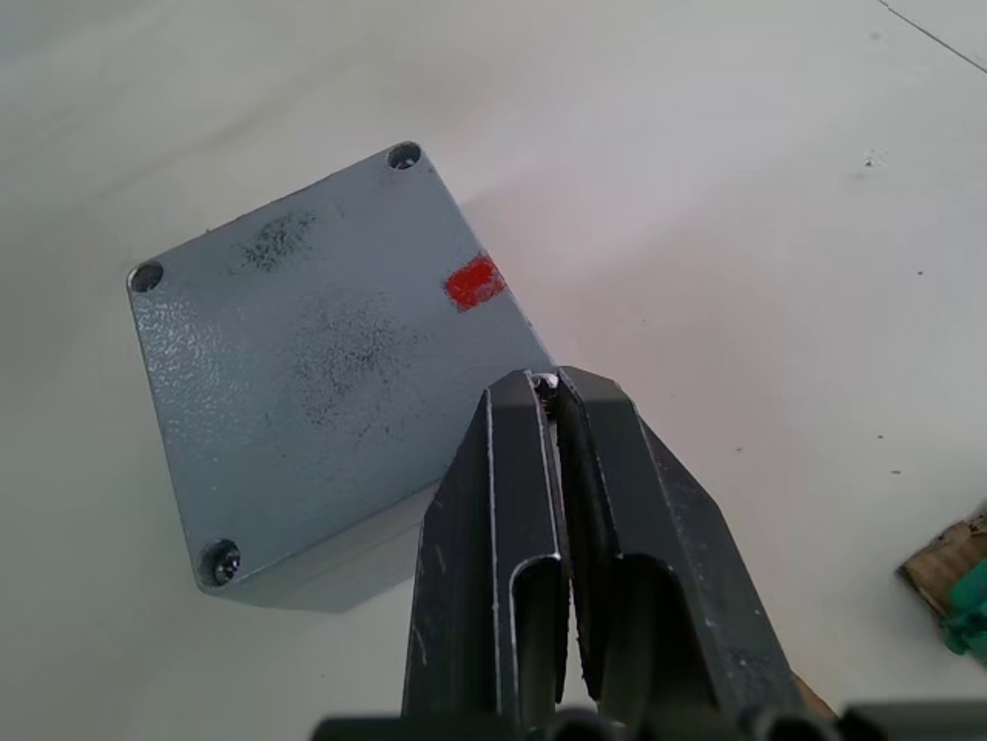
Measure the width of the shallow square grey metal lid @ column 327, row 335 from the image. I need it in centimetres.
7.0
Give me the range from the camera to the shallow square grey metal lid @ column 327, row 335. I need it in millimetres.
115
